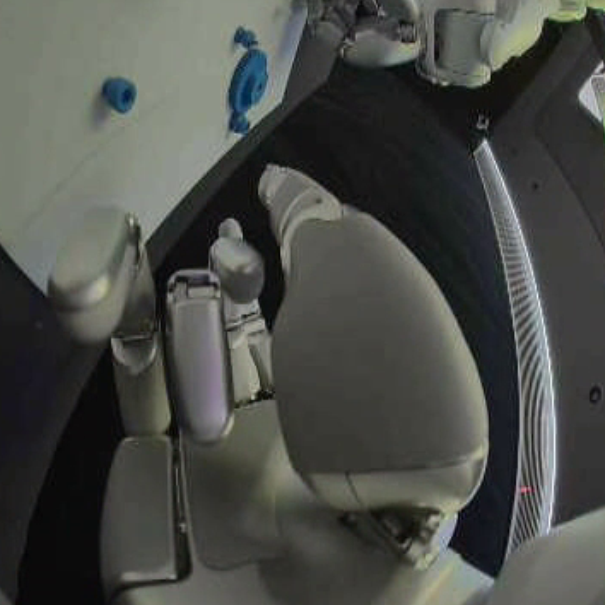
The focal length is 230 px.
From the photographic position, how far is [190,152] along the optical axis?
18.2cm

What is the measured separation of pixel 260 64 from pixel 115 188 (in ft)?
0.582

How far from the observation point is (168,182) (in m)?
0.172

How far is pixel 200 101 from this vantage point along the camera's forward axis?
15.3cm

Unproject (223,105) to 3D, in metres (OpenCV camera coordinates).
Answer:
(-0.082, -0.159, 0.188)

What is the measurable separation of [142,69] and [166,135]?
5.7 centimetres

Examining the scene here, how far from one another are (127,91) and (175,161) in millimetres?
105

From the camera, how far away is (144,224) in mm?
164

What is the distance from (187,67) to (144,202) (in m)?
0.092

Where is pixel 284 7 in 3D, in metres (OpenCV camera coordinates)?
(-0.019, -0.262, 0.167)

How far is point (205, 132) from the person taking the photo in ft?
0.621

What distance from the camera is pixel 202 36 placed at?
107 millimetres

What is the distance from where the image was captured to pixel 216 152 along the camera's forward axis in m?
0.232

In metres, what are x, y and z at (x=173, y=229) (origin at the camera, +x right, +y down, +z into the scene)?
(-0.152, -0.065, 0.237)

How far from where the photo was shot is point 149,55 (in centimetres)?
7.9

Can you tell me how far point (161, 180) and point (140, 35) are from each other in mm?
106

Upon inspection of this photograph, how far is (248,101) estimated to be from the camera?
204mm
